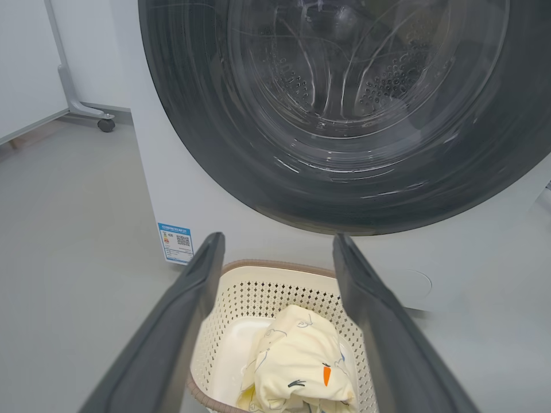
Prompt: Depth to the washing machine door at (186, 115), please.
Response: 34.2 centimetres

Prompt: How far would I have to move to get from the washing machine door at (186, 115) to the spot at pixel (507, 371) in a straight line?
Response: 67.3 centimetres

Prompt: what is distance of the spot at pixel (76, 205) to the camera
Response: 74.2 centimetres

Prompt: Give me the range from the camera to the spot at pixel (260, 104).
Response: 36.9 centimetres

